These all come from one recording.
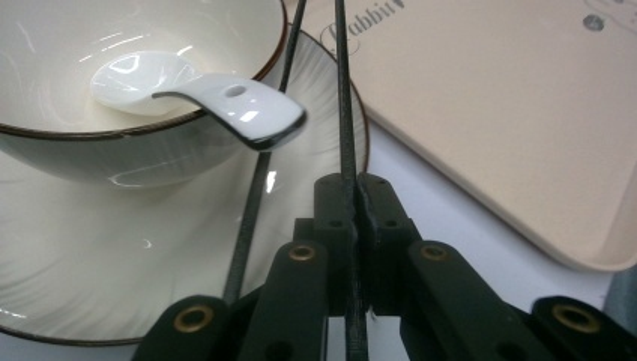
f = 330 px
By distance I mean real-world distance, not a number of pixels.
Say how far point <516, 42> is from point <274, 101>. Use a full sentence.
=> The actual distance between point <516, 42> and point <274, 101> is close to 269 millimeters.
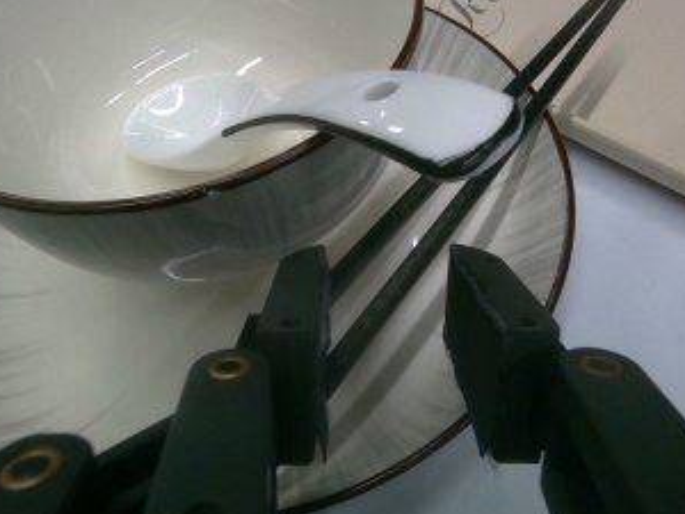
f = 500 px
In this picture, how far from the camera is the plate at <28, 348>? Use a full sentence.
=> Measured from the camera, the plate at <28, 348> is 138 millimeters away.
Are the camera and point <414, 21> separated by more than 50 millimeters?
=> Yes.
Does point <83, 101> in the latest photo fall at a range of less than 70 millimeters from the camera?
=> No.
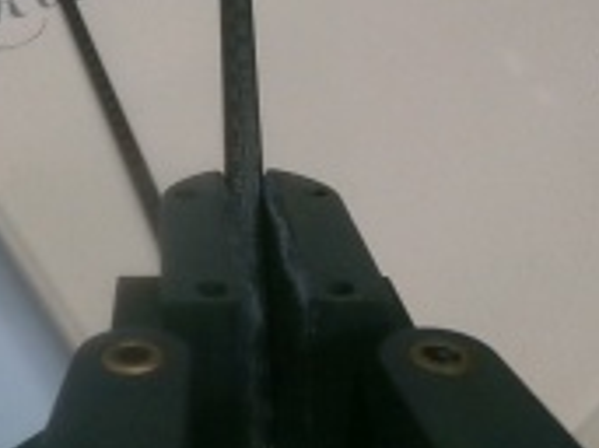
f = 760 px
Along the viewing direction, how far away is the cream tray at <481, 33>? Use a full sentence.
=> Seen from the camera, the cream tray at <481, 33> lies at a depth of 316 millimeters.
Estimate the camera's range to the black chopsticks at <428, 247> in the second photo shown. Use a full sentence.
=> The distance between the camera and the black chopsticks at <428, 247> in the second photo shown comes out to 147 millimeters.
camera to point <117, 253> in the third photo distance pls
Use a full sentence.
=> The image puts point <117, 253> in the third photo at a depth of 201 millimeters.
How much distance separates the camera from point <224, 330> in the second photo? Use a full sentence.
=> The z-distance from the camera to point <224, 330> in the second photo is 141 millimeters.
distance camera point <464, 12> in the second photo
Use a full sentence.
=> The distance between the lens and point <464, 12> in the second photo is 216 millimeters.
